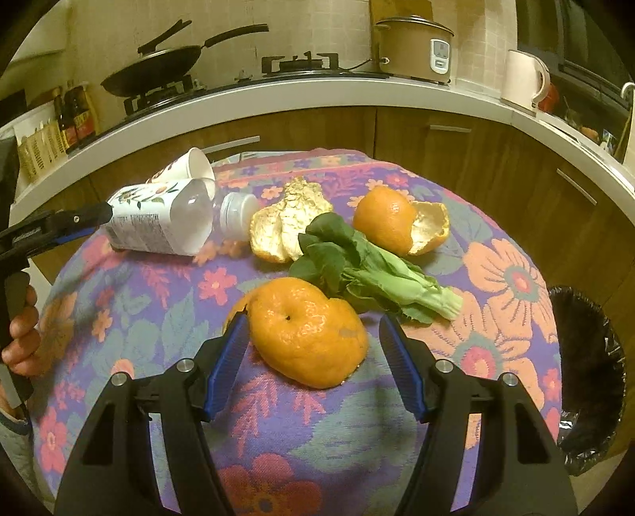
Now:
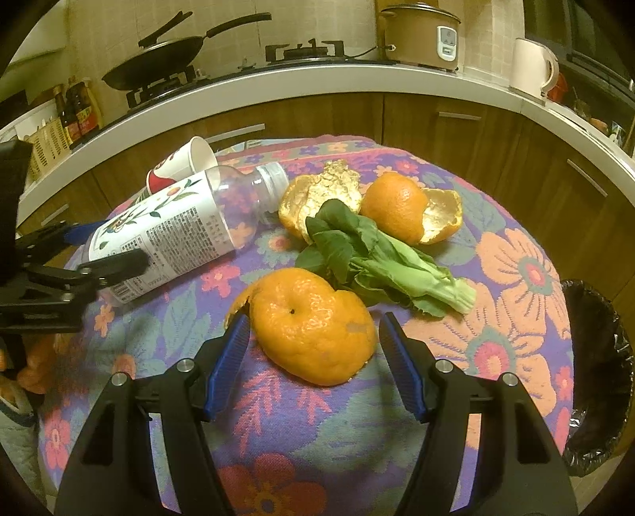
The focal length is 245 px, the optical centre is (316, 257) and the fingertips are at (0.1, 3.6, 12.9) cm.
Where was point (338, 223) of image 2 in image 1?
[333, 234]
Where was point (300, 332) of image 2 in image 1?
[296, 337]
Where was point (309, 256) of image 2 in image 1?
[303, 266]
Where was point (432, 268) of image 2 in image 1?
[420, 277]
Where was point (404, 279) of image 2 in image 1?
[393, 288]
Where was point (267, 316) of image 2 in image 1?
[264, 322]
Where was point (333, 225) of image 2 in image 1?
[326, 237]
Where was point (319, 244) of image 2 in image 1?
[312, 255]
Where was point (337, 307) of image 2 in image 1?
[331, 314]
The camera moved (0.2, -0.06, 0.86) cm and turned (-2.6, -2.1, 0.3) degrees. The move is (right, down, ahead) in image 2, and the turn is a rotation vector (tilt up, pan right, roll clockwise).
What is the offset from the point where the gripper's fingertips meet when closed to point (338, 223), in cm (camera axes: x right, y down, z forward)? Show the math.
Same point in image 1: (333, 234)
Lens distortion: small
Without the rotation = (333, 234) rotated by (2.6, 2.1, -0.3) degrees = (342, 223)
Shift in x = 342 - 338 = 4 px, too small to triangulate
Depth by eye ≈ 14.4 cm
Right of the camera = (x - centre x) · depth / focal length = (338 - 316) · 14.4 / 245 = 1.3 cm
Down from the camera = (y - centre y) · depth / focal length = (223 - 257) · 14.4 / 245 = -2.0 cm
From the fingertips = (right, down, depth) - fingertips = (1.3, -2.0, 14.4) - (0.1, 3.6, 12.9) = (1.2, -5.6, 1.5) cm
Would the fingertips close on that exact spot? no
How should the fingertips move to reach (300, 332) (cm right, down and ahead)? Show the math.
Same point in image 1: (296, 337)
Lens distortion: small
Without the rotation = (296, 337) rotated by (2.6, 2.1, -0.3) degrees = (306, 325)
Shift in y = 325 - 332 = -7 px, too small to triangulate
Depth by eye ≈ 10.9 cm
Right of the camera = (x - centre x) · depth / focal length = (300 - 316) · 10.9 / 245 = -0.7 cm
Down from the camera = (y - centre y) · depth / focal length = (332 - 257) · 10.9 / 245 = 3.3 cm
From the fingertips = (right, down, depth) - fingertips = (-0.7, 3.3, 10.9) - (0.1, 3.6, 12.9) = (-0.8, -0.3, -2.0) cm
Would the fingertips close on that exact spot? yes
